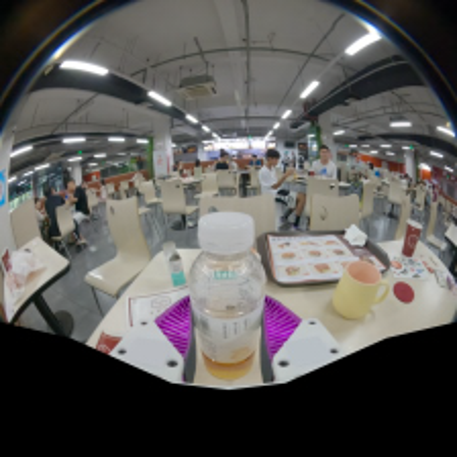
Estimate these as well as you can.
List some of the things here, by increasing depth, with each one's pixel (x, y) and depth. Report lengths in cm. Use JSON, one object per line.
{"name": "red packet", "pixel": [107, 343], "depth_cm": 18.3}
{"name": "yellow mug", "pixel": [353, 296], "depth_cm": 24.2}
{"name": "small clear bottle", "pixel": [170, 251], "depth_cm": 39.9}
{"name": "crumpled white tissue", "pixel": [353, 235], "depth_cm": 53.7}
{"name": "beige chair", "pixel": [329, 213], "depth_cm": 75.9}
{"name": "beige chair", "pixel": [262, 207], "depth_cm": 79.1}
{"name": "beige chair", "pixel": [133, 254], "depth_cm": 114.3}
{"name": "beige chair", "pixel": [366, 211], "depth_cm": 162.1}
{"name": "beige chair", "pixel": [321, 186], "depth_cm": 164.8}
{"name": "beige chair", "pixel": [172, 194], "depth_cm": 210.4}
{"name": "beige chair", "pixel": [209, 188], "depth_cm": 355.4}
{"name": "beige chair", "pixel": [227, 180], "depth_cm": 375.9}

